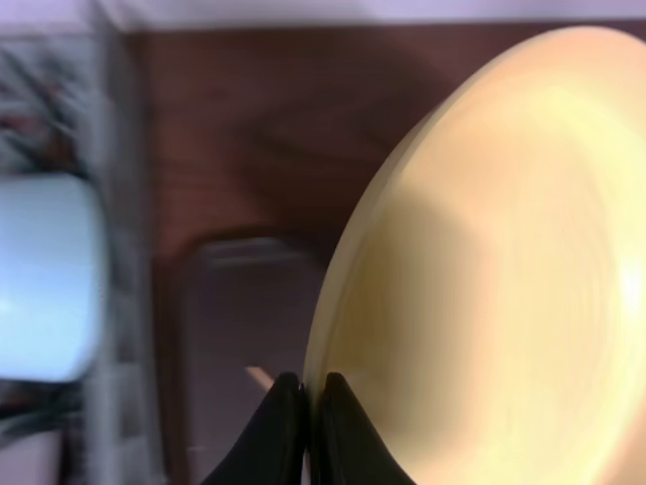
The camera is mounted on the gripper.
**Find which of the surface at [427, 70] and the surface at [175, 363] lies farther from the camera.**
surface at [427, 70]

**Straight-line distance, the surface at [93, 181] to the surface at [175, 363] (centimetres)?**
13.8

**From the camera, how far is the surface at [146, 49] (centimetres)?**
35.3

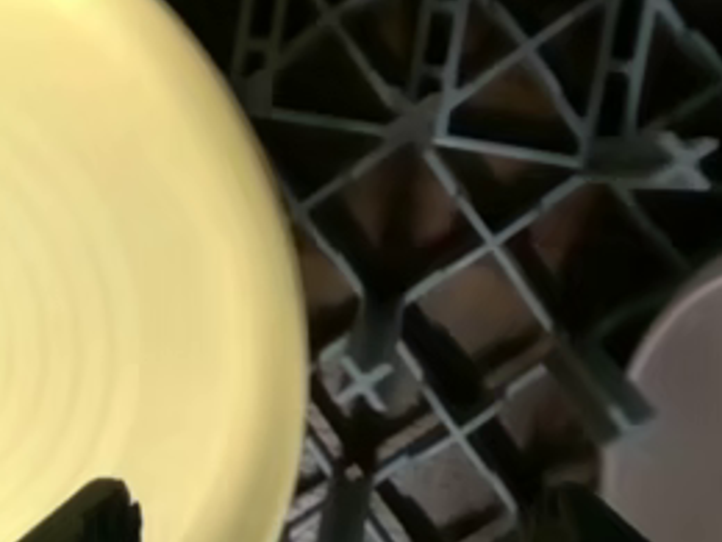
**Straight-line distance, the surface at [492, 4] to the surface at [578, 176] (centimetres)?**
5.3

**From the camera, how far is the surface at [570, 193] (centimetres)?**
25.3

